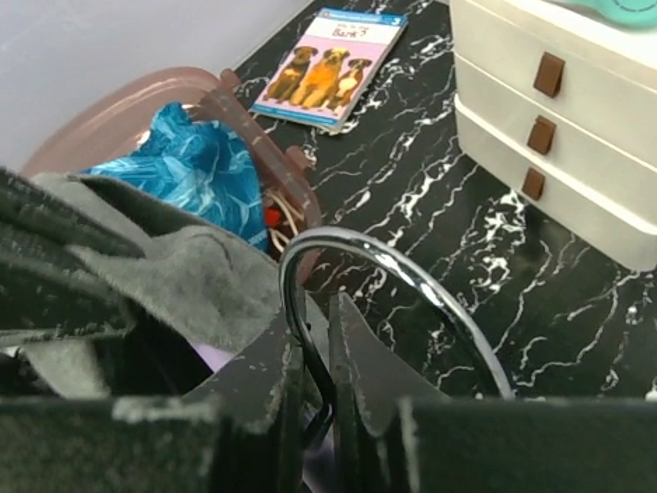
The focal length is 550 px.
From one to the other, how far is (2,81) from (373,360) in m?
0.784

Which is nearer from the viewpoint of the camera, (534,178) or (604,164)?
(604,164)

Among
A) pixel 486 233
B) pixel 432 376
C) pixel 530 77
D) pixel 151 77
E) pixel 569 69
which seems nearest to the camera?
pixel 569 69

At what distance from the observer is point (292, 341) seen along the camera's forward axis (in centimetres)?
10.8

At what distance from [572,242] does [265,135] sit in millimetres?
359

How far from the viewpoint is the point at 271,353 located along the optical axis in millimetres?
99

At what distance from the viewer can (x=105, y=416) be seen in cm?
3.4

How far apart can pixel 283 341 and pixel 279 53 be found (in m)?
0.827

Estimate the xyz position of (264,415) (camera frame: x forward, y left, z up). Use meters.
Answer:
(0.069, 0.008, -0.021)

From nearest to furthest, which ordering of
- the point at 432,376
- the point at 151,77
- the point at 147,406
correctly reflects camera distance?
the point at 147,406, the point at 432,376, the point at 151,77

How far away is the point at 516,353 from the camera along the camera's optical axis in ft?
1.793

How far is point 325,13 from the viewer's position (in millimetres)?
876

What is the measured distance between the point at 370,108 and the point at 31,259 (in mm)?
684

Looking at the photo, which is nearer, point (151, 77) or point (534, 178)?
point (534, 178)

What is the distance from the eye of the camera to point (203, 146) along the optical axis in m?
0.600

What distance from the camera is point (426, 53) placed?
0.780 metres

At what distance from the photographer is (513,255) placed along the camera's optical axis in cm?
59.7

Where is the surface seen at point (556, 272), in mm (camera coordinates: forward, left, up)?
(576, -240, -27)

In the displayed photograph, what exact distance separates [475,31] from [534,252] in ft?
0.792

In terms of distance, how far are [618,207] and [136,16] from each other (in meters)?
0.679

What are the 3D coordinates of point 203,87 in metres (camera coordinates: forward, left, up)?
(0.726, 0.167, 0.213)

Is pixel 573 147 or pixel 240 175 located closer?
pixel 573 147

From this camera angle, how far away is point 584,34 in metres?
0.401
